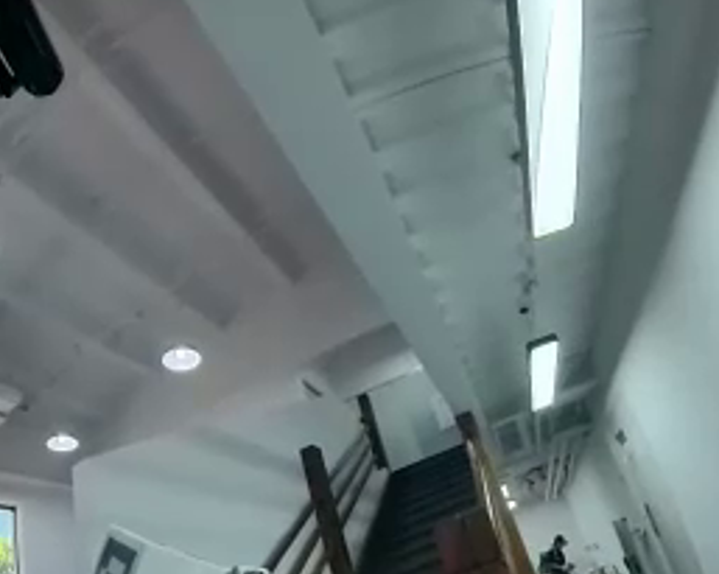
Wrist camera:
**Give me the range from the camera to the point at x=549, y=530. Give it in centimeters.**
Maybe 350.5 cm.

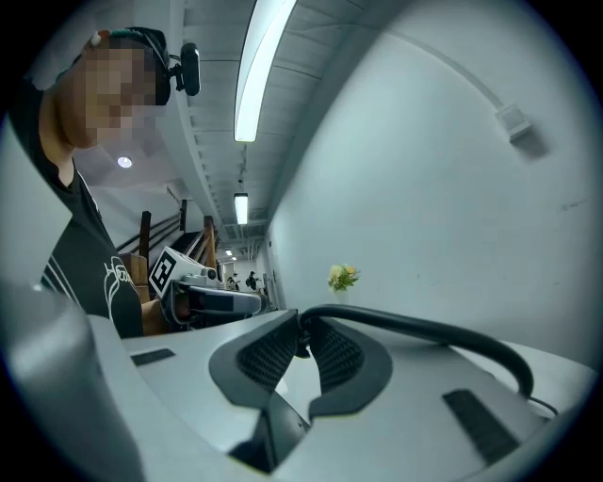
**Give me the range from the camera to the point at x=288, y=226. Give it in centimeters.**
Maybe 203.3 cm.

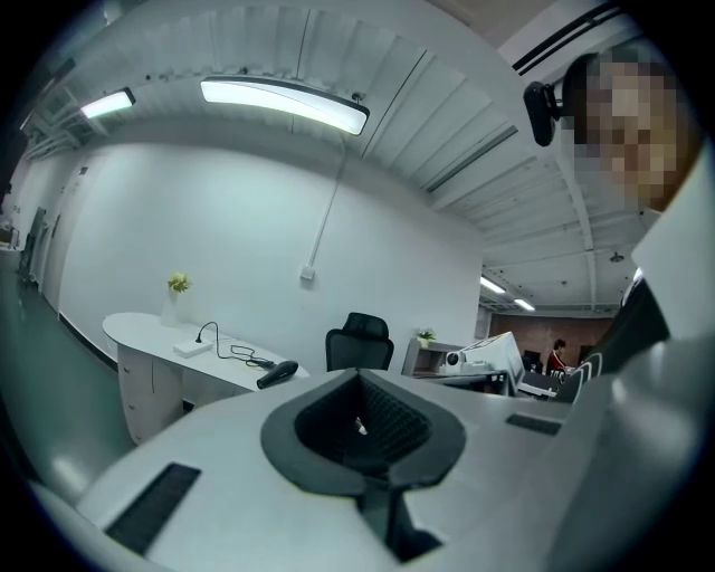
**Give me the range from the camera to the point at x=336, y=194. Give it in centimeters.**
Maybe 134.2 cm.

